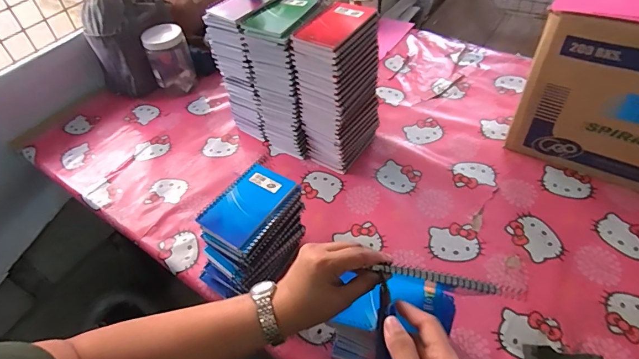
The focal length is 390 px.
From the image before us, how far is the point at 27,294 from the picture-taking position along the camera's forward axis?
1.048 meters

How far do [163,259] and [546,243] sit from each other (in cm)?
63.8

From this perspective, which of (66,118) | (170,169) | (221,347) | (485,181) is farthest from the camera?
(66,118)

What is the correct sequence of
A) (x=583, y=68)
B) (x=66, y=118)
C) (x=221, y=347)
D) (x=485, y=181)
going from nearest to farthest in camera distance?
1. (x=221, y=347)
2. (x=583, y=68)
3. (x=485, y=181)
4. (x=66, y=118)

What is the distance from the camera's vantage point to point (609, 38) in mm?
564

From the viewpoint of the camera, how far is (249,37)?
648mm

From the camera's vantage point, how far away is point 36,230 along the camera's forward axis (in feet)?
3.268

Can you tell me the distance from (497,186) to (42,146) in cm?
99.7

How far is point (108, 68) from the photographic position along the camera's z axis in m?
0.924

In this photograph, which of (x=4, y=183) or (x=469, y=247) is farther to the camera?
(x=4, y=183)

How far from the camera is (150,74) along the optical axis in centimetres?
95.2

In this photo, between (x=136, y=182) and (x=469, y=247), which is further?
(x=136, y=182)

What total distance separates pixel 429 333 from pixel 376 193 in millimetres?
404

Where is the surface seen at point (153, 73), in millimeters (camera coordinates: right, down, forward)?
(-411, -264, 945)

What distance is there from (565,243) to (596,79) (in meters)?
0.260

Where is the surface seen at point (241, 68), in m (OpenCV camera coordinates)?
(-0.150, -0.214, 0.740)

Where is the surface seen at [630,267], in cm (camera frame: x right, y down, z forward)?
(47.0, 13.1, 62.2)

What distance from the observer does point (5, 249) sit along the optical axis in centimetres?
92.9

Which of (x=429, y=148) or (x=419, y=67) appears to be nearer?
(x=429, y=148)

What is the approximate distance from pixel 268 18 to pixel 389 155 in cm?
35.3

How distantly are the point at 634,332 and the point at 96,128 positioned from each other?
1.082 m

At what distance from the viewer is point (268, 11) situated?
27.06 inches

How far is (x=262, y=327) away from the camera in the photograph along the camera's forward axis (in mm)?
396
